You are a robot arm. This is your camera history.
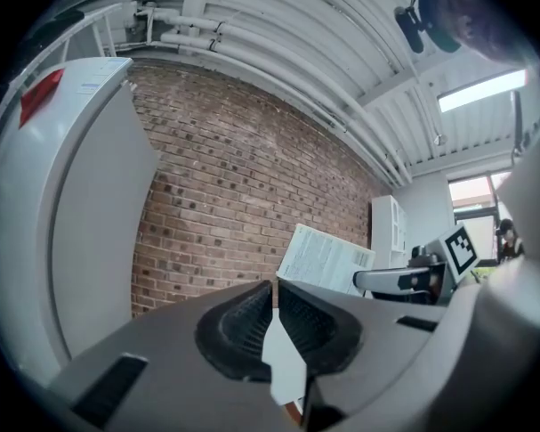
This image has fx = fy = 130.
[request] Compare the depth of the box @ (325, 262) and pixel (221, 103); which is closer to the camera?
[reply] The box @ (325, 262).
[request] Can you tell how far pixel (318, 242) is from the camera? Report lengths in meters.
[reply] 0.197m.
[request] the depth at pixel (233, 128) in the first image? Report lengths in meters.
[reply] 0.839m.
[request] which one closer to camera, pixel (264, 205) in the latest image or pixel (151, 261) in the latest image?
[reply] Pixel (151, 261) in the latest image.
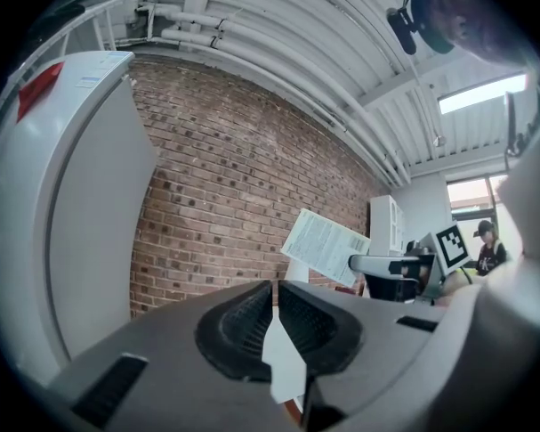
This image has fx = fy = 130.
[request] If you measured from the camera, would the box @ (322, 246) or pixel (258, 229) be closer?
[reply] The box @ (322, 246).
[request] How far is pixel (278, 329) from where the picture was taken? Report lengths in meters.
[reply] 0.575m.
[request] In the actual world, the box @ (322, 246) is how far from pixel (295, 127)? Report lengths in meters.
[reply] 1.236m.
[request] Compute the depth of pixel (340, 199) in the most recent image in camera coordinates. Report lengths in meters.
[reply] 1.286m.
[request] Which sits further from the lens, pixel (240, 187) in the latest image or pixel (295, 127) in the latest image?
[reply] Pixel (295, 127) in the latest image.
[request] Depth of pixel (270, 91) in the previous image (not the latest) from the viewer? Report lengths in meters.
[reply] 1.024m.
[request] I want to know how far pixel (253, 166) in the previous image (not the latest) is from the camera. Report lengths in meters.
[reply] 0.880m.
